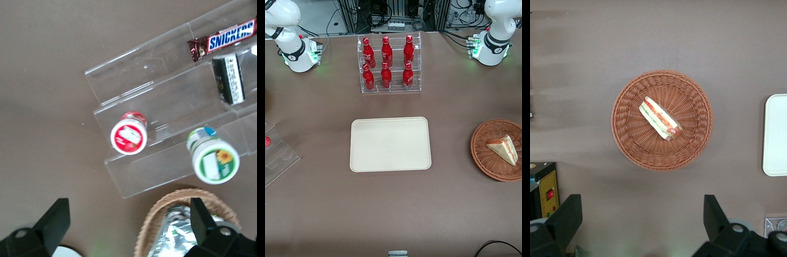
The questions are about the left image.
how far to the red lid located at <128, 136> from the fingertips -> 6.4 in.
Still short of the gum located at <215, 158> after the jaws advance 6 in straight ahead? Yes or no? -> No.
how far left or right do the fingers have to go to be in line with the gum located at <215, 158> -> 3.8 in right.
